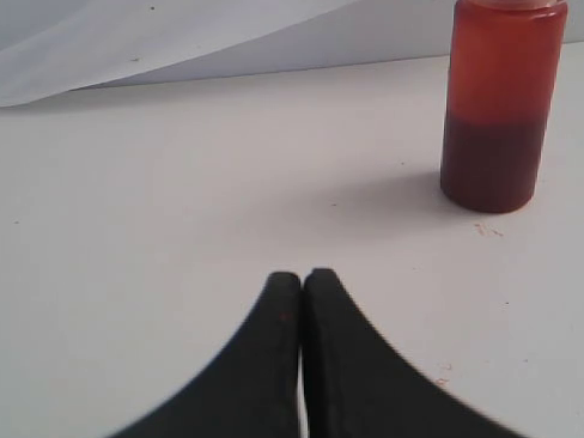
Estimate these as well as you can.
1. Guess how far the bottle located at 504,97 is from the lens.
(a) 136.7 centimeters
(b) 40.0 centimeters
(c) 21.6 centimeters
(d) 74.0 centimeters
b
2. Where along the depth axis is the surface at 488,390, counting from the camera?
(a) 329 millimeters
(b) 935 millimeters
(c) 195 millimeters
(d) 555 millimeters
a
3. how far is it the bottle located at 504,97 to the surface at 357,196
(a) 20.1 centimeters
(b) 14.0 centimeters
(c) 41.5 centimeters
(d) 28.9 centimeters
b
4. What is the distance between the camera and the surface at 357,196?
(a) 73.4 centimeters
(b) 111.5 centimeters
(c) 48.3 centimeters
c
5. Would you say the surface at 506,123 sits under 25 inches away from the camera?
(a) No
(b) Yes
b
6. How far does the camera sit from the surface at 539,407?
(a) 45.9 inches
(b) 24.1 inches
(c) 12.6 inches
c
